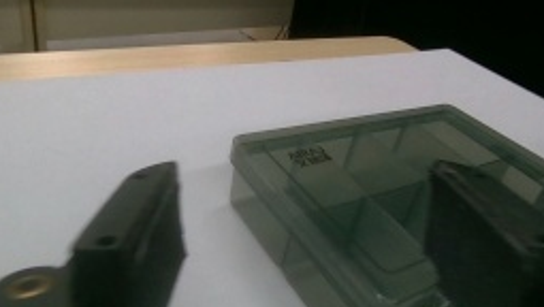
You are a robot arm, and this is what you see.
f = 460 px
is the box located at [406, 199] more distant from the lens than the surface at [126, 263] Yes.
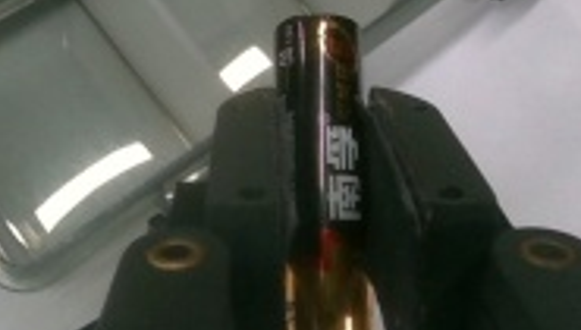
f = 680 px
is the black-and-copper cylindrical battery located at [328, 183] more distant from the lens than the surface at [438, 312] Yes.
